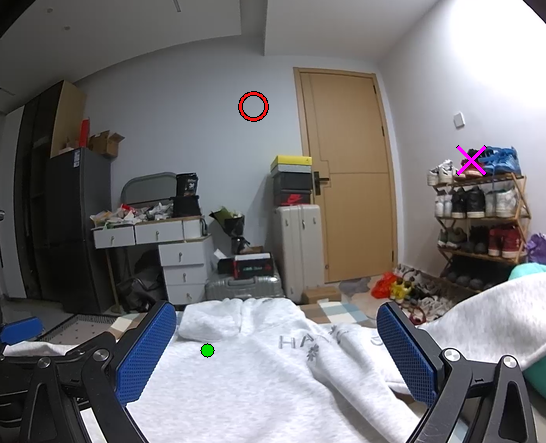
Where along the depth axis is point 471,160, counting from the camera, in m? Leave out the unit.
0.99
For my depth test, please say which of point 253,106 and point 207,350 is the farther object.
point 253,106
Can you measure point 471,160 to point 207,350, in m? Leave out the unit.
1.51
